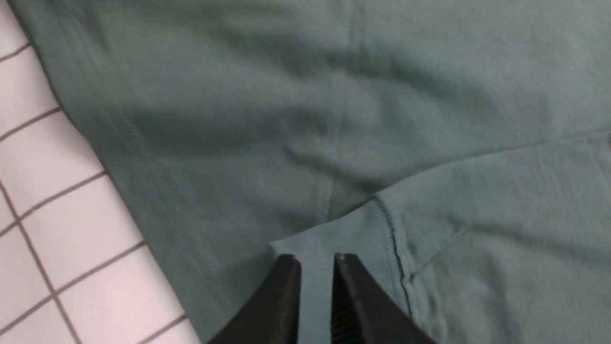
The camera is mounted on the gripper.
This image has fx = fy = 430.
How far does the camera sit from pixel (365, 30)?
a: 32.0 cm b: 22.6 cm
b
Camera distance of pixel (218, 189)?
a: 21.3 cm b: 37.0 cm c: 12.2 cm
a
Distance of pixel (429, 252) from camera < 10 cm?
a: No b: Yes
a
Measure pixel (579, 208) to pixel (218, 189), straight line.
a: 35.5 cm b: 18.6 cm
b
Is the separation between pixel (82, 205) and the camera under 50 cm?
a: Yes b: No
a
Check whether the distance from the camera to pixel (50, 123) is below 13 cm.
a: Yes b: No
b
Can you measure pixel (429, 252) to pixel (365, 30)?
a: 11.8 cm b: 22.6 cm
a
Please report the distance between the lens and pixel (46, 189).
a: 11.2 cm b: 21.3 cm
b
